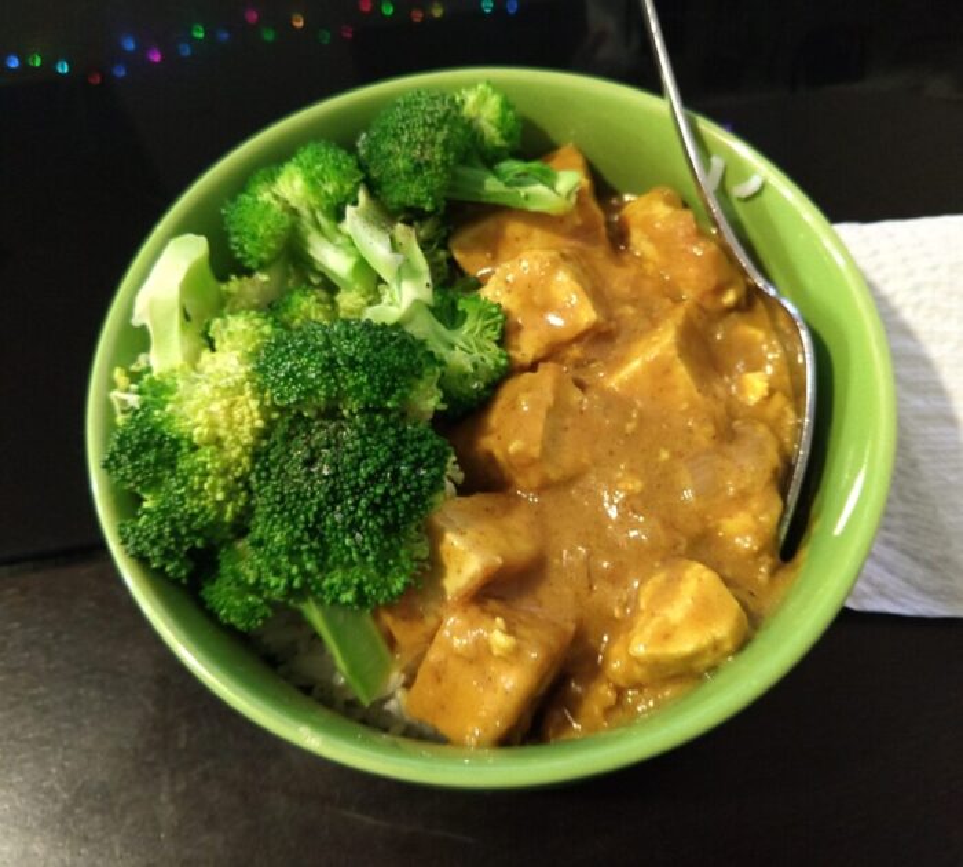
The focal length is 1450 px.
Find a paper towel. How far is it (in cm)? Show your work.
Location: (923, 414)
Edge pixels: (918, 219), (921, 613)
Size in the image = sqrt((921 - 918)**2 + (613 - 219)**2) = 394 px
True size ~ 9.0 cm
Depth = focal length * true size / size in the image = 1450 * 9.0 / 394 = 33.1 cm
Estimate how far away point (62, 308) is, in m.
0.379
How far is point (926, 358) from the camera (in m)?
0.338
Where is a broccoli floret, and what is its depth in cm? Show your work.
Location: (191, 446)
Edge pixels: (153, 567), (235, 314)
Size in the image = sqrt((235 - 153)**2 + (567 - 314)**2) = 266 px
True size ~ 5.4 cm
Depth = focal length * true size / size in the image = 1450 * 5.4 / 266 = 29.4 cm
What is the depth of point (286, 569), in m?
0.285
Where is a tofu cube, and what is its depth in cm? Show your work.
Location: (487, 672)
Edge pixels: (428, 723), (548, 618)
Size in the image = sqrt((548 - 428)**2 + (723 - 618)**2) = 159 px
True size ~ 3.1 cm
Depth = focal length * true size / size in the image = 1450 * 3.1 / 159 = 28.3 cm
